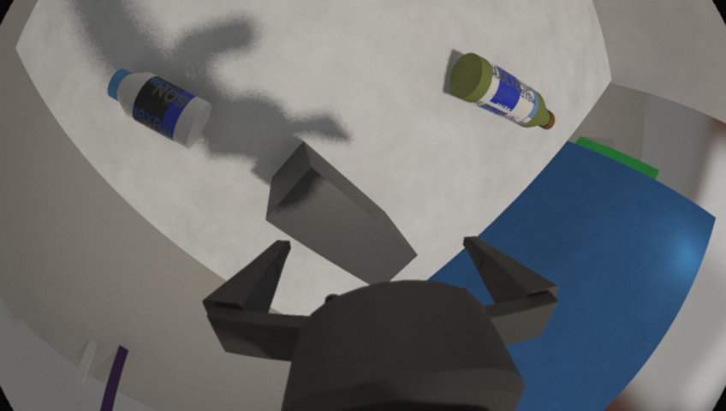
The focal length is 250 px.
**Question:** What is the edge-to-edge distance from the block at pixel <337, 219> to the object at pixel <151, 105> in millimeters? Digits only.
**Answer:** 89

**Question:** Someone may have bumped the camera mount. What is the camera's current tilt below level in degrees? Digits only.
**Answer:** 59

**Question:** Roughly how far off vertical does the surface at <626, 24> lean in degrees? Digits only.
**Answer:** 0

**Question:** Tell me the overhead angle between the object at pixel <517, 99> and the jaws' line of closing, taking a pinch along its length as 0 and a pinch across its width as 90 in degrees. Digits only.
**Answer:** 13

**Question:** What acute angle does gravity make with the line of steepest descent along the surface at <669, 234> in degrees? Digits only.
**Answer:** 0

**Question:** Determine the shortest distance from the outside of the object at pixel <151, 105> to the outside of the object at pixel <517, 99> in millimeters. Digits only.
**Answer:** 247

